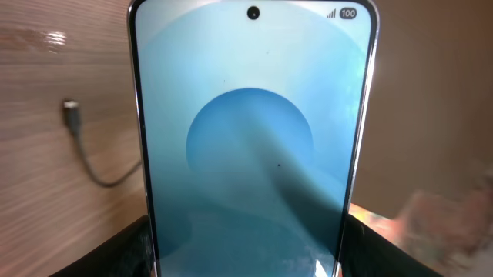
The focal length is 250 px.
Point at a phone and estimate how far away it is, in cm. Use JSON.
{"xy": [254, 68], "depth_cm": 6.7}
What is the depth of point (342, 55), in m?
0.07
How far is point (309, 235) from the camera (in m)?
0.08
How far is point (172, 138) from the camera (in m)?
0.07
